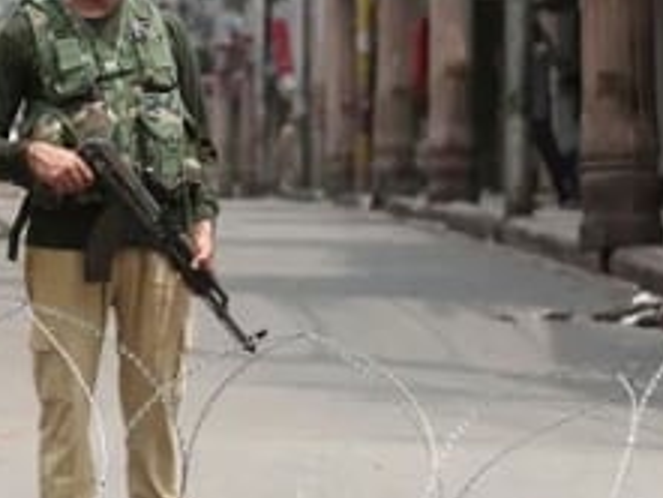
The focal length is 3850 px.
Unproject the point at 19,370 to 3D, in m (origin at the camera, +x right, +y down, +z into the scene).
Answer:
(-1.51, 0.59, 18.56)

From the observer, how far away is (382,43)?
6102 cm

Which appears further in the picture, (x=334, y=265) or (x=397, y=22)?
(x=397, y=22)

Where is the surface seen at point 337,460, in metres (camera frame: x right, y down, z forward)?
(0.02, 0.78, 14.18)

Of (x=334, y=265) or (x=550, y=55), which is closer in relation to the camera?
(x=334, y=265)

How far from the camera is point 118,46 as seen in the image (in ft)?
30.8

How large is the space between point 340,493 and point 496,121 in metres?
54.3

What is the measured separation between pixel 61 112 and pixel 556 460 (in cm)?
542

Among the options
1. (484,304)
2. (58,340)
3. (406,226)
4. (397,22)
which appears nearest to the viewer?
(58,340)

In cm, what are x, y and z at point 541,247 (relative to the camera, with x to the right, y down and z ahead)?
(184, -1, 3393)

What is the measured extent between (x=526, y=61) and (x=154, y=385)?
30.6 m

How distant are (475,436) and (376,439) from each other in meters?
0.46

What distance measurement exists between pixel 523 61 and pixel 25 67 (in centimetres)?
3027

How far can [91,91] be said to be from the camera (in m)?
9.30

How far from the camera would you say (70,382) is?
9.21 meters

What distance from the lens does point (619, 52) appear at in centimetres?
2981

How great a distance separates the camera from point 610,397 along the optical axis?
17862mm

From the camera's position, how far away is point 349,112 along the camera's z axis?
7222 centimetres

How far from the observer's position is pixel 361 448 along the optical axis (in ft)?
48.2

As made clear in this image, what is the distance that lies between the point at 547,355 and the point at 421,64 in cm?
4949

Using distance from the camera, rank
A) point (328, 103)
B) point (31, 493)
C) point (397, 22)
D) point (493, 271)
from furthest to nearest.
point (328, 103), point (397, 22), point (493, 271), point (31, 493)

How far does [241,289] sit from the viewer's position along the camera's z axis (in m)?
26.6

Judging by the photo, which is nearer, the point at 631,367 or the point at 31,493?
the point at 31,493
